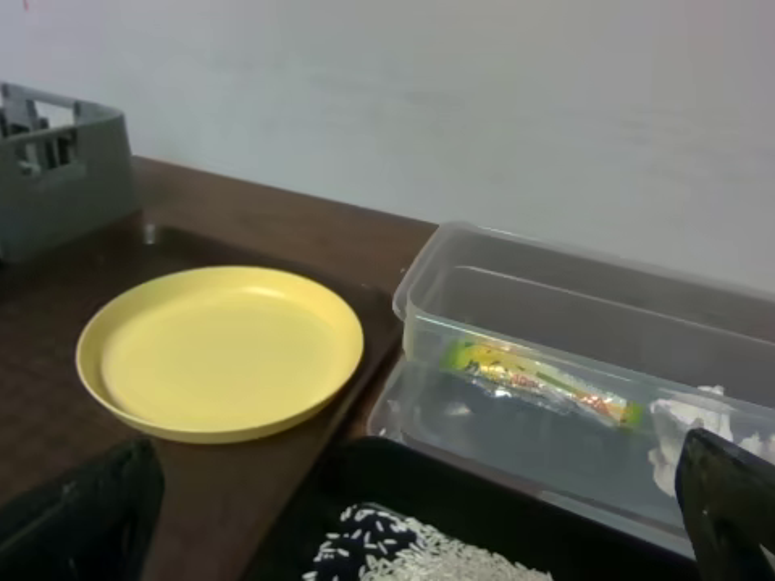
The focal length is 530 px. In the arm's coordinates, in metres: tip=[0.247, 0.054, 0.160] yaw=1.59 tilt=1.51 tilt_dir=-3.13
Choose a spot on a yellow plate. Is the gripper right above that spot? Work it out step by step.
Yellow plate: at (222, 349)
Going straight down, the gripper lands: below the picture
Error right in the picture ≈ -0.119 m
Error up in the picture ≈ 0.242 m
Picture right, in the arm's axes = (cos(yaw), sin(yaw)) = (cos(1.59), sin(1.59)) = (-0.019, 1.000)
Picture up, in the arm's axes = (-sin(yaw), cos(yaw)) = (-1.000, -0.019)
Move = error right × picture right + error up × picture up = -0.119 × (-0.019, 1.000) + 0.242 × (-1.000, -0.019) = (-0.240, -0.124) m
New position = tip + move = (0.247, 0.054) + (-0.240, -0.124) = (0.007, -0.070) m
Length of the move = √((-0.240)² + (-0.124)²) = 0.270 m
Lined up (within 0.02 m)? 0.270 ≥ 0.02, so no
